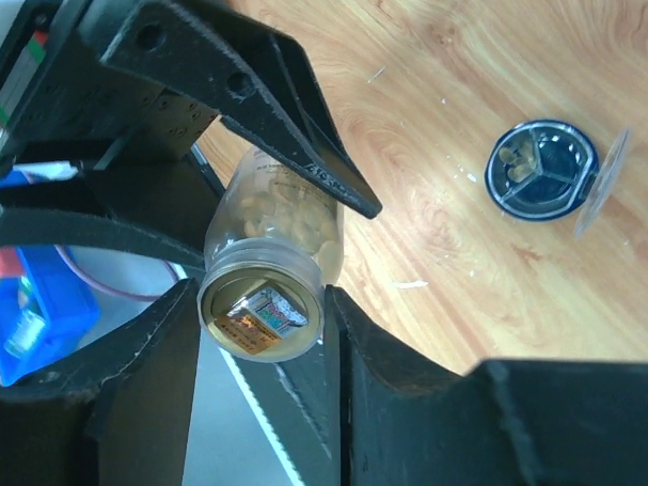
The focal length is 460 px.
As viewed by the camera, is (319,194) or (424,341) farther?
(424,341)

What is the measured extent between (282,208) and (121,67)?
6.8cm

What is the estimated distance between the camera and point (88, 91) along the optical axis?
0.13 meters

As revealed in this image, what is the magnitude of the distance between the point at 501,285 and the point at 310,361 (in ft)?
0.67

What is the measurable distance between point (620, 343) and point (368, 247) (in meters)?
0.20

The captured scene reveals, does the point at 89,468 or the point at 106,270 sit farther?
the point at 106,270

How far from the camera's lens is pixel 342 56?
44.8 centimetres

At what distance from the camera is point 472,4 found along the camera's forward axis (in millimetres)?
383

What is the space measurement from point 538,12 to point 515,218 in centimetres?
15.7

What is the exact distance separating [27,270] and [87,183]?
1.934 ft

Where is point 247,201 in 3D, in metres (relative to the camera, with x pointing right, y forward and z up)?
(-0.027, 0.159, 0.015)

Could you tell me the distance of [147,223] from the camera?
0.546 ft

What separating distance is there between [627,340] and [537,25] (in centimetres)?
23.9

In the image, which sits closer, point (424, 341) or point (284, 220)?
point (284, 220)

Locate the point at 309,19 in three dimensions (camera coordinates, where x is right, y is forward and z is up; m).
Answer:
(-0.016, 0.467, 0.230)

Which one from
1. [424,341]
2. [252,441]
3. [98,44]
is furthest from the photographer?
[252,441]

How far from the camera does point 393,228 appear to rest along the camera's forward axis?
42.8cm

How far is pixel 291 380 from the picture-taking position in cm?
49.2

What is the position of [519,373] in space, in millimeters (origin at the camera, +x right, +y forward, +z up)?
(14, 36, -10)

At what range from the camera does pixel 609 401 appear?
3.5cm

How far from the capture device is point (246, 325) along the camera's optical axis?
137mm

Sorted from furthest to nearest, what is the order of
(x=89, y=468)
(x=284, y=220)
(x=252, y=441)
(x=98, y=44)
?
(x=252, y=441) → (x=284, y=220) → (x=98, y=44) → (x=89, y=468)

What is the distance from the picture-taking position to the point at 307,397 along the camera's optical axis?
18.98 inches
